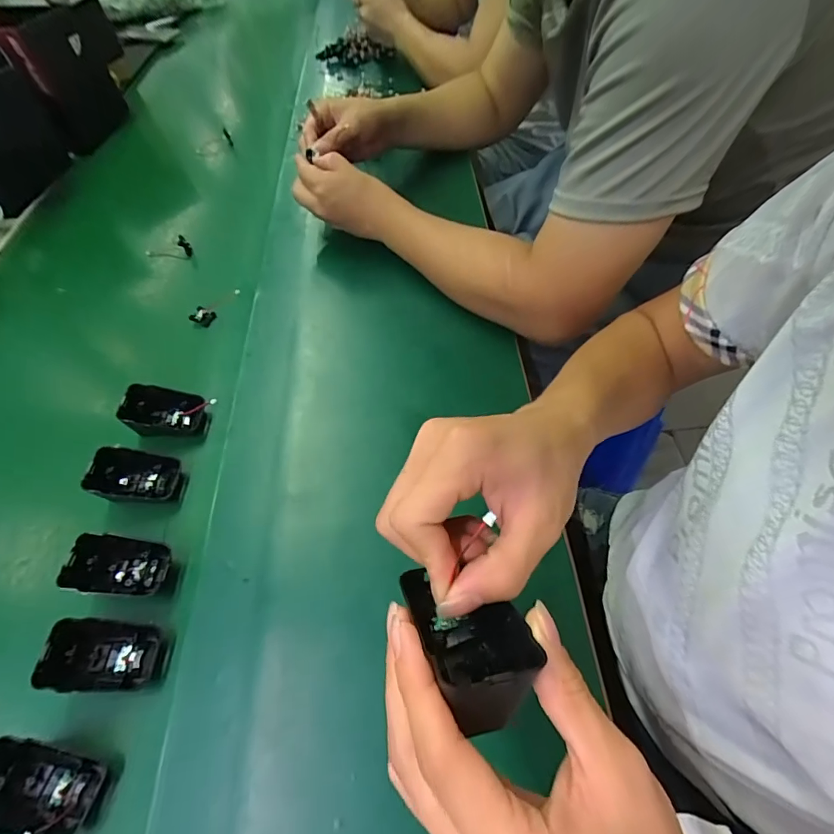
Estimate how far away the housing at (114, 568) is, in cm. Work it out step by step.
Edge pixels: (63, 564), (170, 572)
True size ≈ 8.5 cm
Size in the image = √((170 - 63)² + (572 - 564)²) = 107 px
Focal length ≈ 450 px
Distance = focal length · true size / size in the image = 450 · 8.5 / 107 = 35.7 cm
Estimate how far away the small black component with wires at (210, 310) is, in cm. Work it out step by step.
Edge pixels: (236, 288), (199, 327)
True size ≈ 6.4 cm
Size in the image = √((236 - 199)² + (327 - 288)²) = 54 px
Distance = focal length · true size / size in the image = 450 · 6.4 / 54 = 53.3 cm
